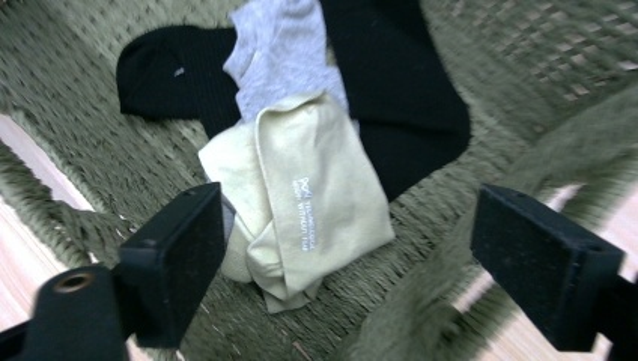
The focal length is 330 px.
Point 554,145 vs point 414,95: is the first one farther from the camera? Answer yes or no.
no
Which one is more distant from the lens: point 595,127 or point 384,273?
point 384,273
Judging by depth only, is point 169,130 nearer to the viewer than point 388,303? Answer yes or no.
no
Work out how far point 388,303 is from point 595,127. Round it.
15 cm
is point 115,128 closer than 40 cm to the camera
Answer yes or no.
yes
